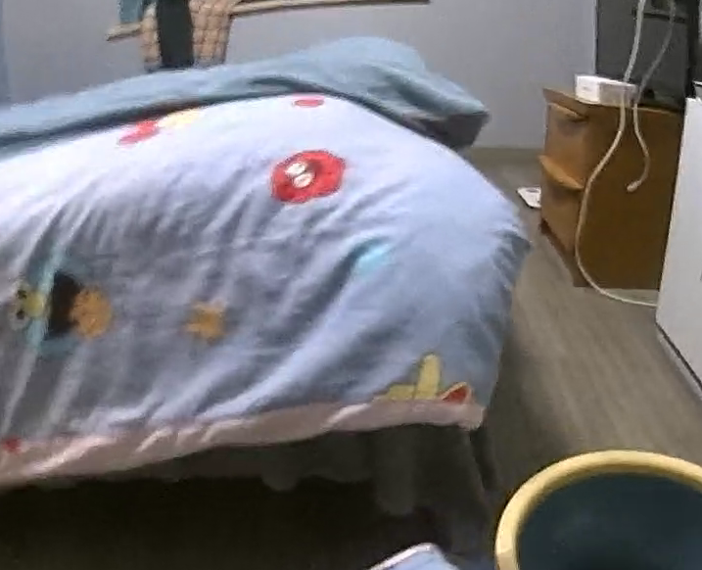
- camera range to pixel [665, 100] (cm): 139
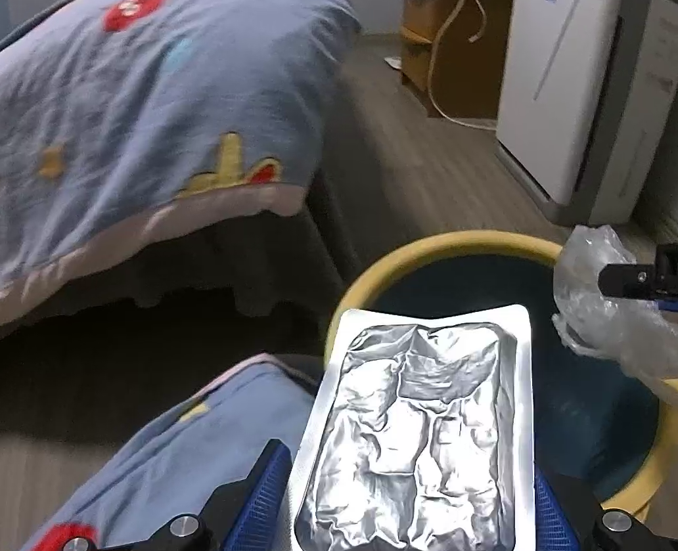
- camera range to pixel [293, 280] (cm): 49
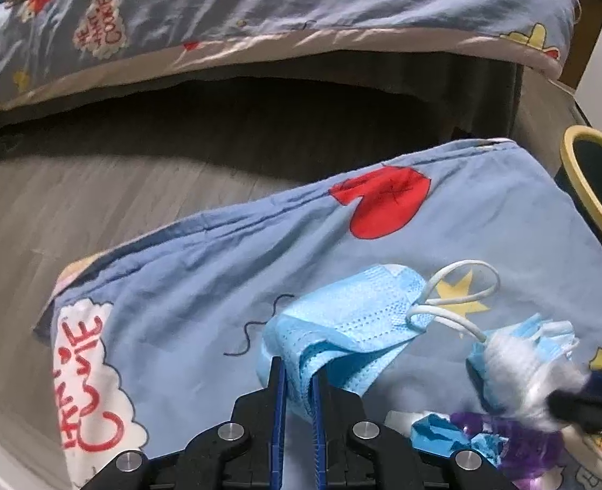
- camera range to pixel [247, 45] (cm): 46
